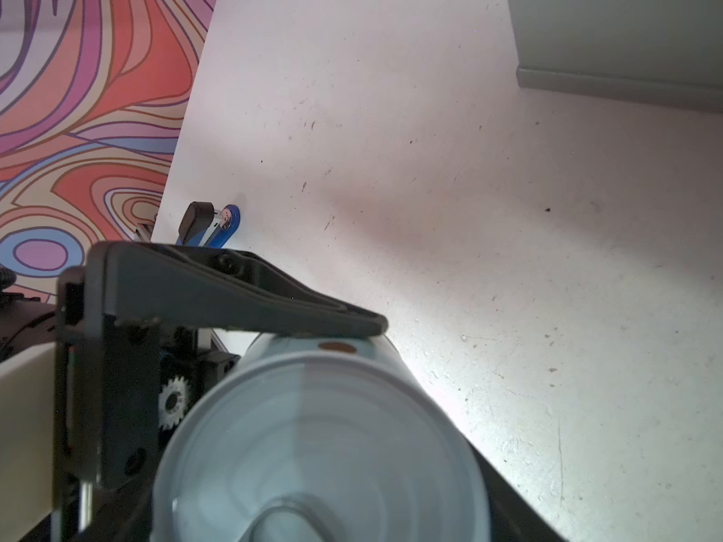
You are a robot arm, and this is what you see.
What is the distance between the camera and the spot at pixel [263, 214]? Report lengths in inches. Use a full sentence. The spot at pixel [263, 214] has a depth from the camera of 14.6 inches.
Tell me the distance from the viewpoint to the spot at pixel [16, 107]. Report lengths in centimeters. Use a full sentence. The distance between the lens and the spot at pixel [16, 107] is 36.9 centimeters.
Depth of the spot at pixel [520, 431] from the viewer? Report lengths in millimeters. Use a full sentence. Relative to the camera, the spot at pixel [520, 431] sits at a depth of 229 millimeters.
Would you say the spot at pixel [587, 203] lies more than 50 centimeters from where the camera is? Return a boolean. false
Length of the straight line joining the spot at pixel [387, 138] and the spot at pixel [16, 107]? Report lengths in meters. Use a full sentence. The segment joining the spot at pixel [387, 138] and the spot at pixel [16, 107] has a length of 0.540 meters.
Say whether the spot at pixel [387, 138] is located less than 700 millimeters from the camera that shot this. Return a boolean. true
